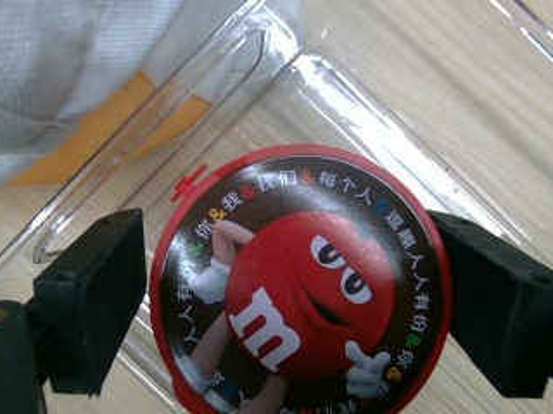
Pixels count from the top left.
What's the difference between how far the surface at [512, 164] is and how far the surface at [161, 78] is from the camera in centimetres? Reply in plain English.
6.8 cm farther.
